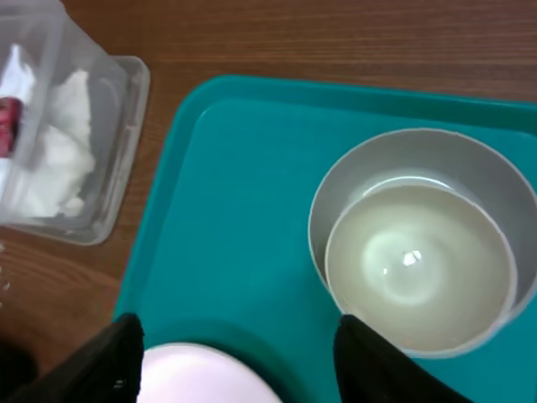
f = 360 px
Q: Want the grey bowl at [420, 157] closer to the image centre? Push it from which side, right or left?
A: right
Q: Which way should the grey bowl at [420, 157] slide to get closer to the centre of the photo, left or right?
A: left
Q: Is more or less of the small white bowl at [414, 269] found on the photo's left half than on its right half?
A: less
